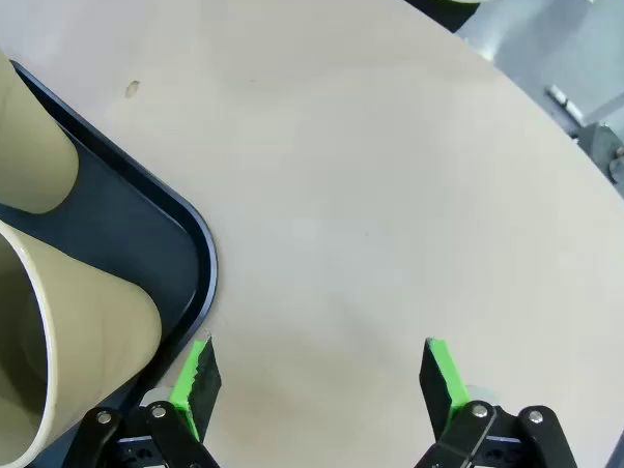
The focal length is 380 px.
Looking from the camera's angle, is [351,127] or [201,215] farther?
[351,127]

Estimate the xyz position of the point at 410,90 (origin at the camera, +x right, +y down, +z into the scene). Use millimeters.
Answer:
(82, -120, 293)

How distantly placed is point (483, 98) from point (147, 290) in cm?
31.8

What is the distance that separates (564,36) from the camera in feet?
5.030

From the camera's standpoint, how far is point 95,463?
0.228 ft

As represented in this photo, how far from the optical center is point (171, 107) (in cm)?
26.3

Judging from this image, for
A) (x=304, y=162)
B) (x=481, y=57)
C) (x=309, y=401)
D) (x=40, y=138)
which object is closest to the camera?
(x=40, y=138)

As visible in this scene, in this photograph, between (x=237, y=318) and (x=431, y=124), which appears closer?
(x=237, y=318)

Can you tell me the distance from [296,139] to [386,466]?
0.820ft

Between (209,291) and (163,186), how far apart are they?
2.99 inches

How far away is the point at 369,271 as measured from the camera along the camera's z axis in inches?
10.23

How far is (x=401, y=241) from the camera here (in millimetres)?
267

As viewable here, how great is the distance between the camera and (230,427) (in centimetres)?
22.7

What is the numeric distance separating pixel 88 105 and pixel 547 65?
192.5 cm

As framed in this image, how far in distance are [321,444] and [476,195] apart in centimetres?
22.3

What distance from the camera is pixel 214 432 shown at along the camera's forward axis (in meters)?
0.225

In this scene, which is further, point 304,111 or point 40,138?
point 304,111

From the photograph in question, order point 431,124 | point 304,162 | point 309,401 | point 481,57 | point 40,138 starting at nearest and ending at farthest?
point 40,138 → point 309,401 → point 304,162 → point 431,124 → point 481,57

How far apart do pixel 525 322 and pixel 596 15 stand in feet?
8.928

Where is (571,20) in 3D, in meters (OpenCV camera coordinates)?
(1.532, -1.292, 1.590)

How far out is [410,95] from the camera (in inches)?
11.50

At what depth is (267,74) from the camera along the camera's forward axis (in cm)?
27.8

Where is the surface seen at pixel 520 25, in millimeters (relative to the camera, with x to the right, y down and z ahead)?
(1040, -1059, 1480)
